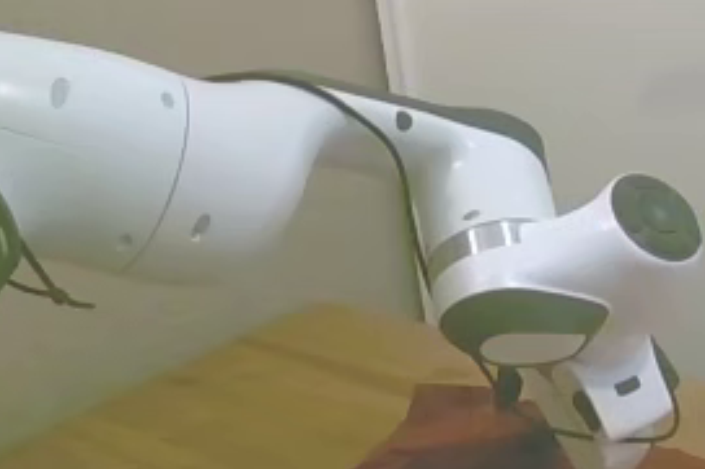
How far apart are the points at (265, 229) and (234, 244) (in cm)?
1.8
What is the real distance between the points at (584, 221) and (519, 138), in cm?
9.4
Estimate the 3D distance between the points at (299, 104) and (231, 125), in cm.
7.5
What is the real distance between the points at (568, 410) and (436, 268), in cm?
20.1
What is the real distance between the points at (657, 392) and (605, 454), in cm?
5.9
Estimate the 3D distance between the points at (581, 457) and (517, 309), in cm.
21.8
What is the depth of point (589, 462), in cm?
78.4
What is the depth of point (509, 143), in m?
0.70
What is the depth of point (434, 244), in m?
0.67
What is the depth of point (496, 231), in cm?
65.2
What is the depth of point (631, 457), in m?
0.76
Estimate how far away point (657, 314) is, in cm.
68.4
